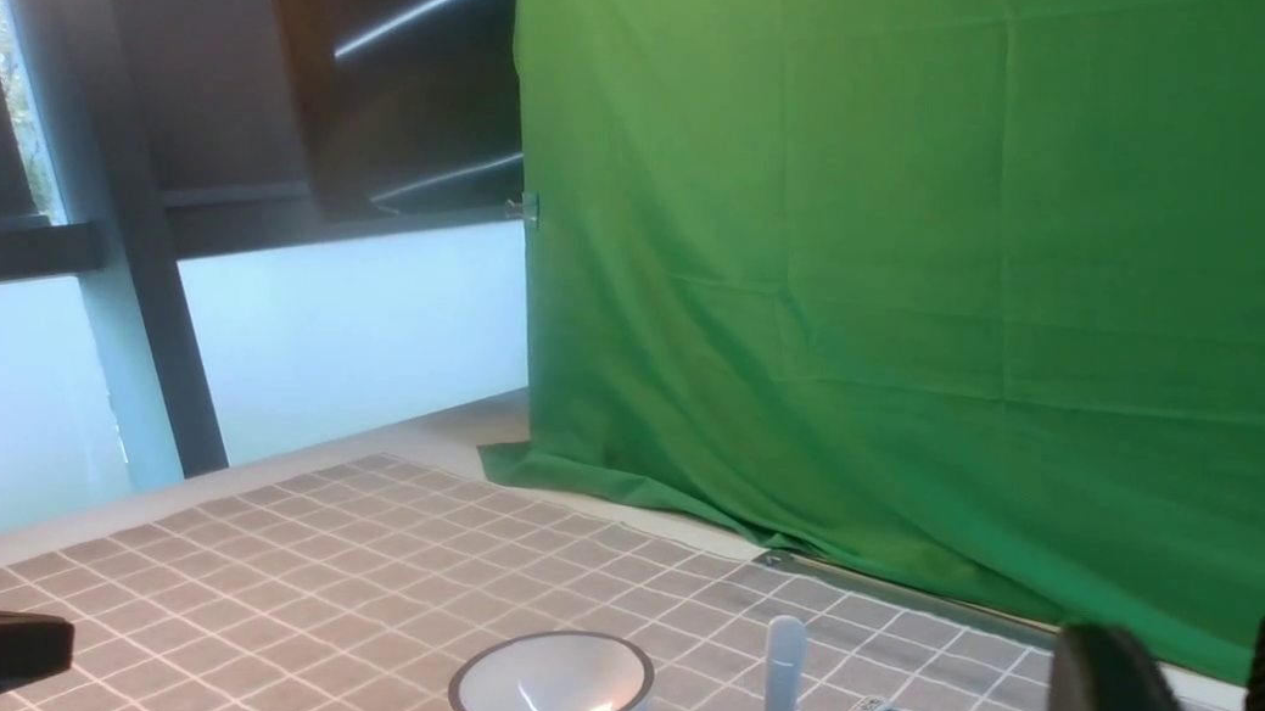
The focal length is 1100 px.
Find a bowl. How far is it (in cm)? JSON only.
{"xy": [549, 694], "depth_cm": 66.0}
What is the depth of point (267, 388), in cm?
184.8
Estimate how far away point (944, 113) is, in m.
0.79
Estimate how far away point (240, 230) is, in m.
1.75
